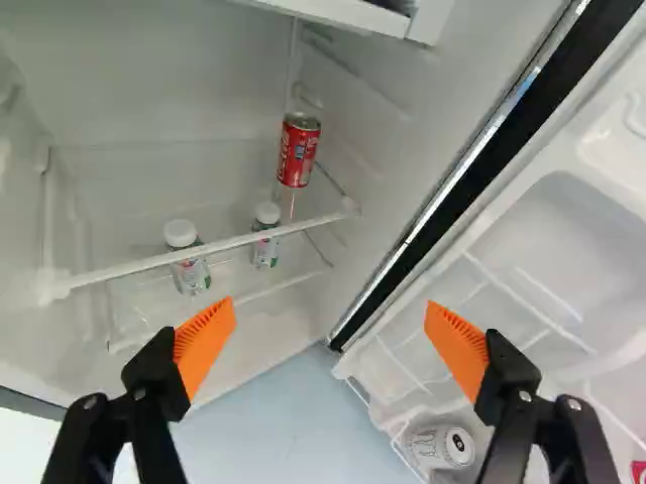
**The red can less wide than 9 cm?**
Yes.

**What's the z-distance of the small bottle at (192, 276) from the camera? Answer in centimetres.**
38.0

**Report the longest visible dimension of the red can. Answer in centimetres.**
10.9

